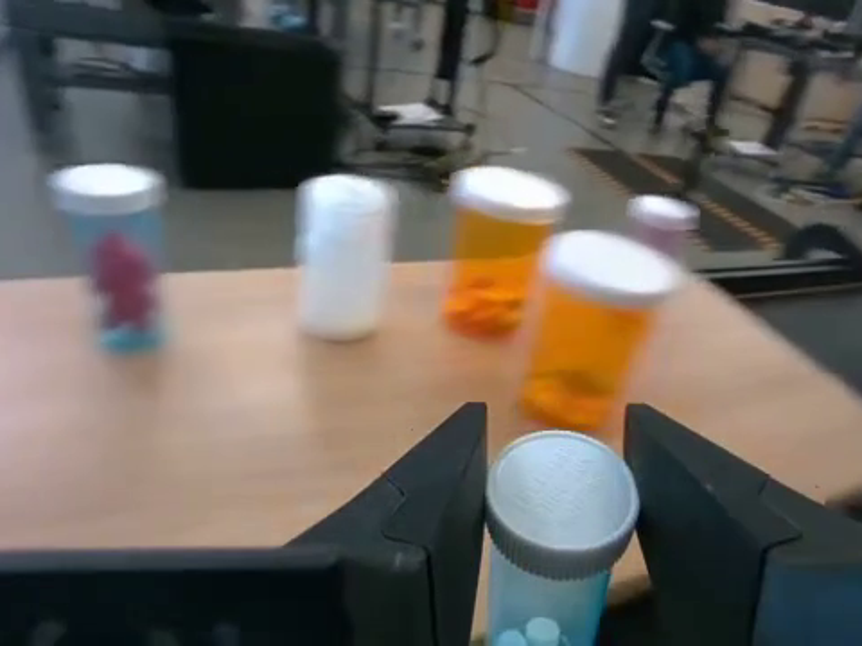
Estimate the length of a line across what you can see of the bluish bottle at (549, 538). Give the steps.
True span ≈ 2.2 cm
Edge pixels: (491, 538), (631, 538)
Span in the image = 631 - 491 = 140 px
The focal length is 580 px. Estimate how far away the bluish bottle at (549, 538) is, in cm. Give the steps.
Depth = focal length · true span / span in the image = 580 · 2.2 / 140 = 9.1 cm
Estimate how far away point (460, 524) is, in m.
0.075
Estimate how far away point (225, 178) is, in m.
2.306
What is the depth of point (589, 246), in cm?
20.7
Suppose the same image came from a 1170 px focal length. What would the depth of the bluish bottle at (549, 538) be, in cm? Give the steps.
Depth = focal length · true span / span in the image = 1170 · 2.2 / 140 = 18.4 cm
